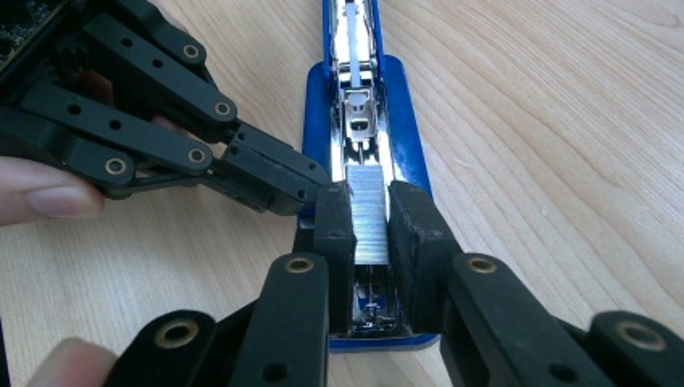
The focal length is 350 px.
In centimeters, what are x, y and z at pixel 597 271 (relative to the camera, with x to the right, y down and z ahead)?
(10.1, 3.1, 13.7)

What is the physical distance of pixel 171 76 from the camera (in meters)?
0.11

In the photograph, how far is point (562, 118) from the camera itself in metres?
0.17

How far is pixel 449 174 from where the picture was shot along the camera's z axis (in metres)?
0.16

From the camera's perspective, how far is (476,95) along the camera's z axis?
6.85 inches

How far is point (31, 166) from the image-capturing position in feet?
0.30

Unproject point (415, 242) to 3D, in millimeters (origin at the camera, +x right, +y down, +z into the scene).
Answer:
(15, 10, 72)

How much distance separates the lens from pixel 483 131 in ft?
0.54

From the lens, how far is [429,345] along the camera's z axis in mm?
132

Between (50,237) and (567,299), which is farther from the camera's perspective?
(50,237)

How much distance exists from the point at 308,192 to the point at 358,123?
0.114 feet

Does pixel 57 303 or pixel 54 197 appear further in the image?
pixel 57 303

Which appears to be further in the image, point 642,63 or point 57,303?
point 642,63

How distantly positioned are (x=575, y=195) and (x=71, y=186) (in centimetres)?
18.3

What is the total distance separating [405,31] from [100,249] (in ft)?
0.62

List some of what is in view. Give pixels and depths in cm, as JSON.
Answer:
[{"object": "blue stapler", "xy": [367, 121], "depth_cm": 13.6}]

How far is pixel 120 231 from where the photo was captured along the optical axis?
0.532 ft
